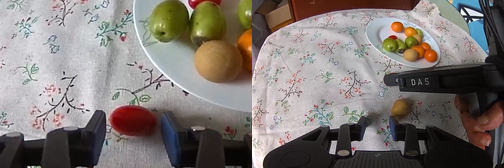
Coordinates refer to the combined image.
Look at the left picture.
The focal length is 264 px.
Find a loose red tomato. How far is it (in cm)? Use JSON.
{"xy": [133, 120], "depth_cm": 16.1}
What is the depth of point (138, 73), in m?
0.201
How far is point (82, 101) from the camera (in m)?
0.202
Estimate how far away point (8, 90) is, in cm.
23.4
